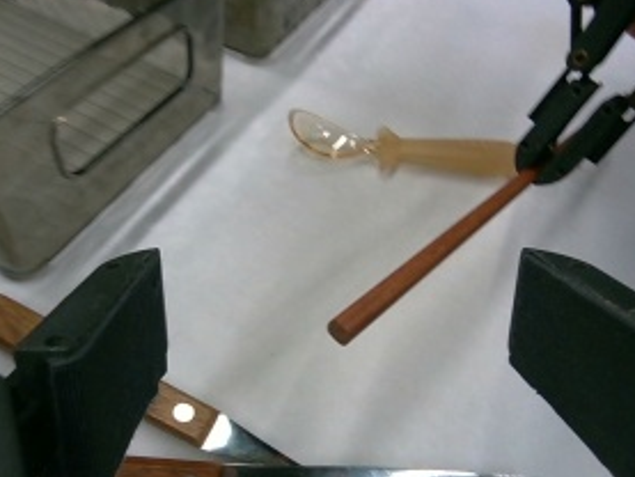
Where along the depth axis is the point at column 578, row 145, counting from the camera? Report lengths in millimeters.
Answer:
193 millimeters
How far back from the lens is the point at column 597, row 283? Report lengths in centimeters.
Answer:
8.4 centimeters
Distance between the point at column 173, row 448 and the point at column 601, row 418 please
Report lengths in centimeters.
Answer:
13.6 centimeters
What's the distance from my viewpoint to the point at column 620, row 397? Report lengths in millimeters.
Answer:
74 millimeters
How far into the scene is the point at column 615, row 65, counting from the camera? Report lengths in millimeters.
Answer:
371 millimeters
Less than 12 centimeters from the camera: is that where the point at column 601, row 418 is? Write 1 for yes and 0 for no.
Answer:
1
